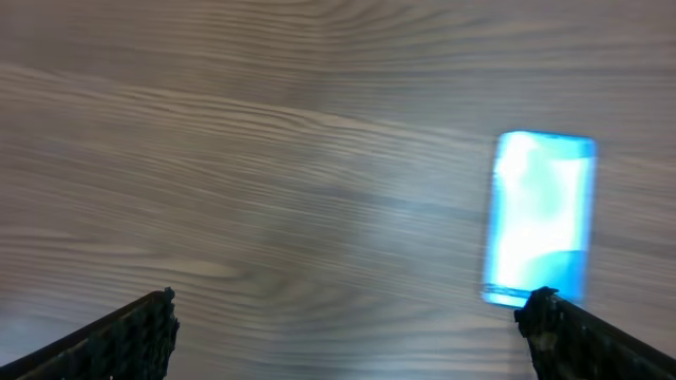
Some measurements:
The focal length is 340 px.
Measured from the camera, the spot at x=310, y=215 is 326 millimetres away.
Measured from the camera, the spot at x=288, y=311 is 319 millimetres away.
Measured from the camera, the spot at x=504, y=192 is 307 millimetres away.
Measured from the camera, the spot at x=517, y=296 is 298 millimetres away.
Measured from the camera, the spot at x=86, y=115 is 357 millimetres away.
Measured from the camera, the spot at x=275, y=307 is 321 millimetres away.
